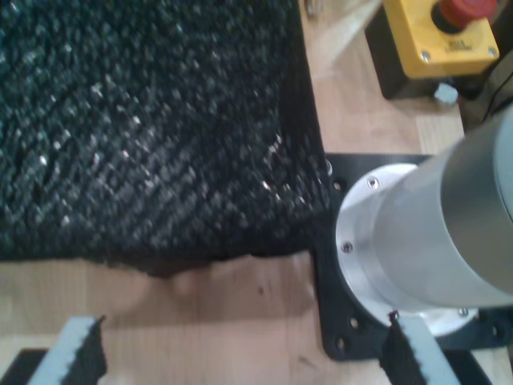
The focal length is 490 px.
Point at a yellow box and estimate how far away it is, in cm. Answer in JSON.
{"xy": [437, 31], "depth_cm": 34.6}
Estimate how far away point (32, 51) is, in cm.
24.6
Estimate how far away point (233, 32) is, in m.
0.280
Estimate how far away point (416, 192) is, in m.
0.293
